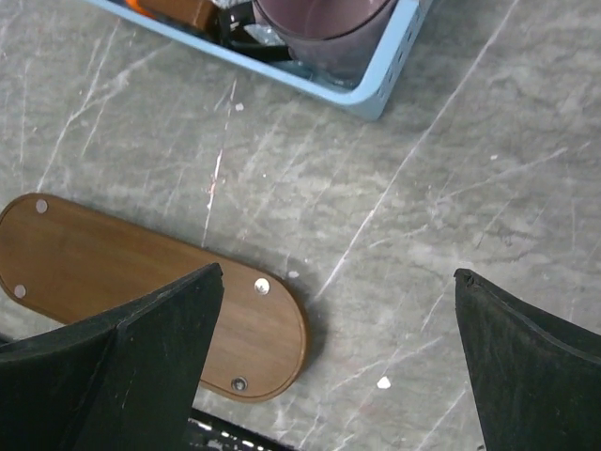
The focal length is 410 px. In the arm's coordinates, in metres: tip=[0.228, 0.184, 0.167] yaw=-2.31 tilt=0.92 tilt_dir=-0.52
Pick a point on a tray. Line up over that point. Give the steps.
Tray: pixel (364, 101)
Going straight down, the gripper lands at: (403, 253)
Gap right in the picture ≈ -0.007 m
Gap up in the picture ≈ 0.087 m
Picture right, in the arm's axes = (cos(yaw), sin(yaw)) = (cos(-2.31), sin(-2.31)) = (-0.674, -0.739)
Picture up, in the arm's axes = (-sin(yaw), cos(yaw)) = (0.739, -0.674)
Move = gap right · picture right + gap up · picture up = -0.007 · (-0.674, -0.739) + 0.087 · (0.739, -0.674) = (0.069, -0.053) m
Target = tip + move = (0.228, 0.184) + (0.069, -0.053) = (0.297, 0.131) m
Length of the move = √(0.069² + (-0.053)²) = 0.087 m
Lined up before the move (within 0.02 m)? 0.087 ≥ 0.02, so no
